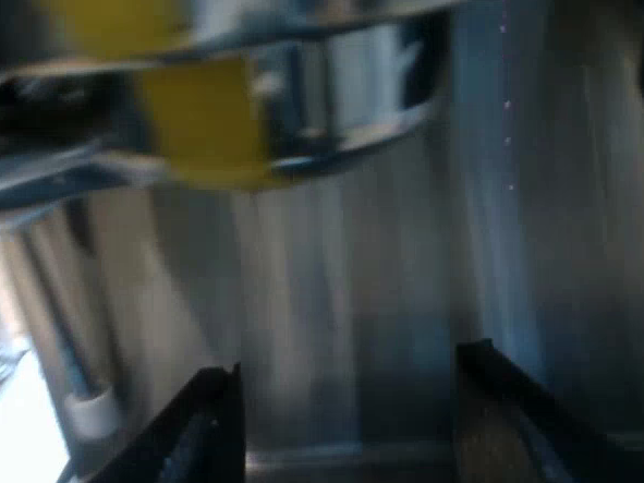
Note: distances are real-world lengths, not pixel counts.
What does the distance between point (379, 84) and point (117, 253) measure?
0.12m

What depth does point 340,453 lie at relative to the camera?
0.700ft

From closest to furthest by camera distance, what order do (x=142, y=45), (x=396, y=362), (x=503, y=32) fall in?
1. (x=142, y=45)
2. (x=503, y=32)
3. (x=396, y=362)

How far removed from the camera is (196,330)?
0.20 metres

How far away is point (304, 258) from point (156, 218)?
4.3cm

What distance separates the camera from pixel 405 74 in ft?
0.32

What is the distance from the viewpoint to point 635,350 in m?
0.19

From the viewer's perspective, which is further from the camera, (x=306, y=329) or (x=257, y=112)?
(x=306, y=329)

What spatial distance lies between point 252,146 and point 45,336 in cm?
13.7

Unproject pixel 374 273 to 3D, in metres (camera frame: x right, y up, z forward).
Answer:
(0.015, -0.009, 0.190)

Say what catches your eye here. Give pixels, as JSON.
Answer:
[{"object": "metal ring", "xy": [350, 122]}]

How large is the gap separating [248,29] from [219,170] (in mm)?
29

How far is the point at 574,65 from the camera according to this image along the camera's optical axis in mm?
169

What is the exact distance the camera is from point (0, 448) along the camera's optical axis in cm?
24.7

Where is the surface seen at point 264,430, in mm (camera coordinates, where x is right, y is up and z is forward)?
(-19, -61, 217)

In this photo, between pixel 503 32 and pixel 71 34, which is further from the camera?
pixel 503 32

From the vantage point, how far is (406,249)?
187 mm

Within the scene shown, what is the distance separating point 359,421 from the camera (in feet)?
0.69
